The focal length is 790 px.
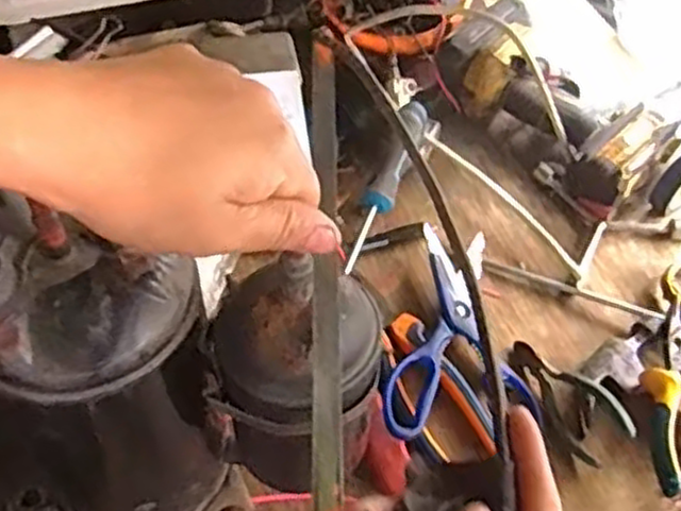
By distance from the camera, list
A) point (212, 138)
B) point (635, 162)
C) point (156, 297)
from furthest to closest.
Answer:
point (635, 162) → point (156, 297) → point (212, 138)

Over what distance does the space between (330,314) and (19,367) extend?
0.136 metres

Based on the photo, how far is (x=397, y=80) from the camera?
74.8 cm

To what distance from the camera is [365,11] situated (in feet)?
2.575

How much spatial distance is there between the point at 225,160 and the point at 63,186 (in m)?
0.054

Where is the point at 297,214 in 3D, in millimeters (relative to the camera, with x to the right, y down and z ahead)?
(-16, -16, 306)

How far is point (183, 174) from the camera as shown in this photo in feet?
0.900

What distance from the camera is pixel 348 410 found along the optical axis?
1.283 ft

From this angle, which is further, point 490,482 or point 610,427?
point 610,427

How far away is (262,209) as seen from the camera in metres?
0.295

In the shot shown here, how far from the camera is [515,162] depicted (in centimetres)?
74.8

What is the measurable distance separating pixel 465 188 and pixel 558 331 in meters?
0.162

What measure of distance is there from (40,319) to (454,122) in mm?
505

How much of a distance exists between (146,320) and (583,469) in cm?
34.7

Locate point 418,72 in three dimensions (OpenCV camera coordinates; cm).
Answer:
(8.2, -19.0, 82.9)

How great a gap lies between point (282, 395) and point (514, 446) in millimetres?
108

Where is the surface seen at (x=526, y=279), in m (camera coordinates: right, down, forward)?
(0.155, 0.020, 0.655)

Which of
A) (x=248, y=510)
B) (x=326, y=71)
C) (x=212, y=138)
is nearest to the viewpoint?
(x=212, y=138)

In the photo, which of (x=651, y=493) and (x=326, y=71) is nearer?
(x=326, y=71)

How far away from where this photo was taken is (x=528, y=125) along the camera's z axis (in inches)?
30.13

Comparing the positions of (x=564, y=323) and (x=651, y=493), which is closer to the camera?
(x=651, y=493)

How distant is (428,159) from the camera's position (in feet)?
2.413

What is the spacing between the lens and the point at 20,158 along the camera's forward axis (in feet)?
0.848
